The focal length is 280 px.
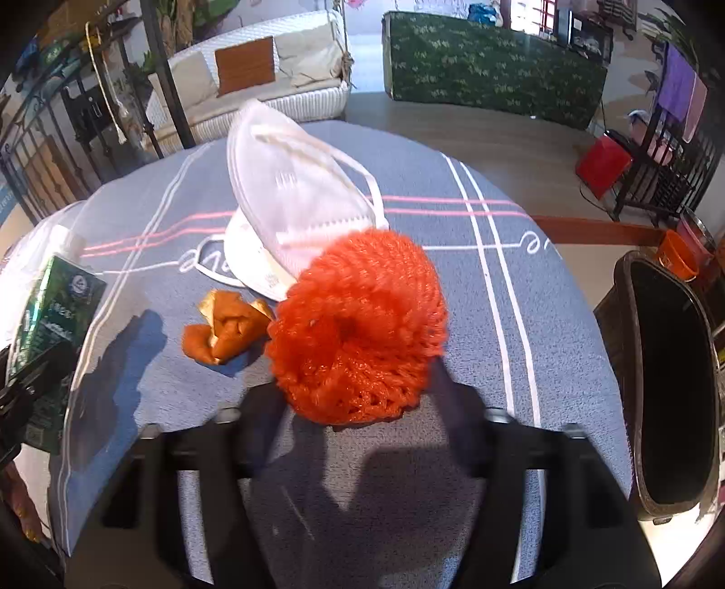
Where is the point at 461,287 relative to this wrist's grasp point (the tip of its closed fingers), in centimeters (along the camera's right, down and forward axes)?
(5.5, -4.0, 2.7)

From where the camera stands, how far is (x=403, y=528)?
0.278ft

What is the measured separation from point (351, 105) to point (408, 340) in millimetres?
2106

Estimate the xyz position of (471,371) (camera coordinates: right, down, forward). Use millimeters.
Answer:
(52, 38, 126)

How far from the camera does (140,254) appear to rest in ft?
0.66

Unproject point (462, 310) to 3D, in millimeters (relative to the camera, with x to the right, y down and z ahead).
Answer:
(54, 9, 147)

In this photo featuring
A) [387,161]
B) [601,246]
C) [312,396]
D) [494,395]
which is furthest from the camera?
[601,246]

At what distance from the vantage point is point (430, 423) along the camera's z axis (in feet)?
0.38

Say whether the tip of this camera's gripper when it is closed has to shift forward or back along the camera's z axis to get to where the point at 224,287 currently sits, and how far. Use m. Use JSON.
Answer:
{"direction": "forward", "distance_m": 0.044}

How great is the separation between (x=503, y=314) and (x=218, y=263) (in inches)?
7.60

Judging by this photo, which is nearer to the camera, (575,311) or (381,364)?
(381,364)

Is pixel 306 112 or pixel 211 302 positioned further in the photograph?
pixel 306 112

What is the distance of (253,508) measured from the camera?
0.09 m

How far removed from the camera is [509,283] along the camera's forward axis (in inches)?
6.03

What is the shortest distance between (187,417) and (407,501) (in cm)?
12.3

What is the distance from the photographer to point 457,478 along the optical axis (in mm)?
96

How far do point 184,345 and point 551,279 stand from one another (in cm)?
23.3

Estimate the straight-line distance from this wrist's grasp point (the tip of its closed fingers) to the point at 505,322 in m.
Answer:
0.08

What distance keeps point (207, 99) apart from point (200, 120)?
432 millimetres

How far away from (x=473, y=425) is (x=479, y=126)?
184.1cm

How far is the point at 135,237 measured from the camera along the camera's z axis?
0.22 meters

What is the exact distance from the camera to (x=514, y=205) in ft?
0.64

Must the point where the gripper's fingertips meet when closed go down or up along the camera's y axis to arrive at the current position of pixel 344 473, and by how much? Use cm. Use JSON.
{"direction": "down", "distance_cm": 4.2}

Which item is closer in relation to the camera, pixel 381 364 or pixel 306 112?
pixel 381 364

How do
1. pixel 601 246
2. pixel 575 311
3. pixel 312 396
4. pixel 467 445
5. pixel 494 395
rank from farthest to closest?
pixel 601 246, pixel 575 311, pixel 494 395, pixel 312 396, pixel 467 445

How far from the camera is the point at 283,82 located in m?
1.06

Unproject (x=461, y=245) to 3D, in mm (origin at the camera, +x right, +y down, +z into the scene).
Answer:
(63, -31, 173)
